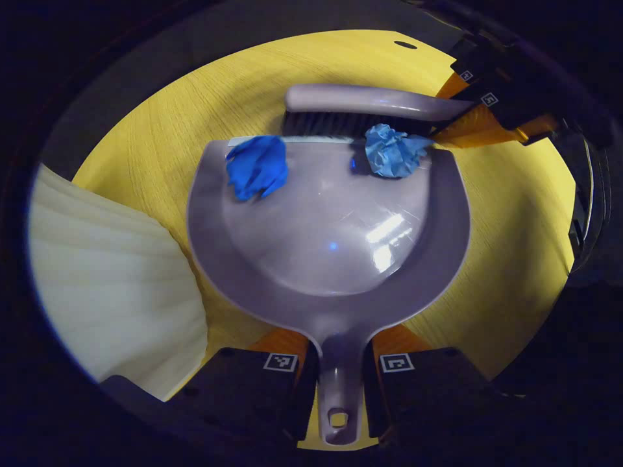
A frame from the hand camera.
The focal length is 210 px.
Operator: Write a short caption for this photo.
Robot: Crumpled blue scraps being swept up with a brush and pan.
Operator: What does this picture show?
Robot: A wrist or gripper camera looks down at a yellow wood-grain surface where grippers hold a purplish-grey dustpan and a matching brush, with two crumpled blue pieces and a ribbed white object nearby.
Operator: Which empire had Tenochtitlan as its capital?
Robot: The Aztec Empire
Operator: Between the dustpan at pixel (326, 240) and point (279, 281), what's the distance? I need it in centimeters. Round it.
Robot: Approx. 5 centimeters
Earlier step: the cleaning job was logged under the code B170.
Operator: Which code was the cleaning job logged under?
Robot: The cleaning job was logged under the code B170.
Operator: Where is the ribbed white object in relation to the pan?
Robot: To the left of it
